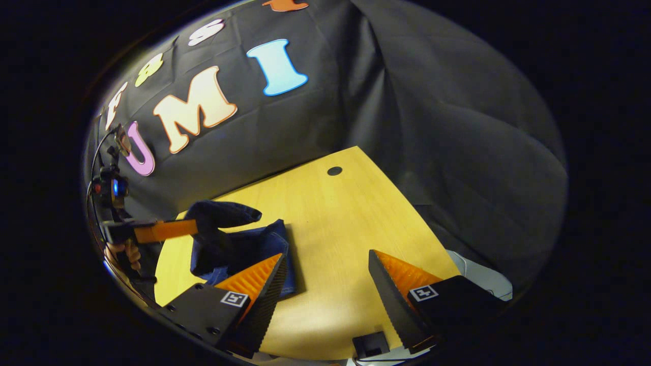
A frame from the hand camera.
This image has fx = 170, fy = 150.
- farther from lens, the surface at (257, 105) or the surface at (370, 205): The surface at (257, 105).
- foreground pick, the surface at (364, 216) vs the surface at (427, 119): The surface at (364, 216).
- the surface at (290, 217) distance from lens: 47 cm.
- the surface at (350, 196) range from camera: 47 cm.
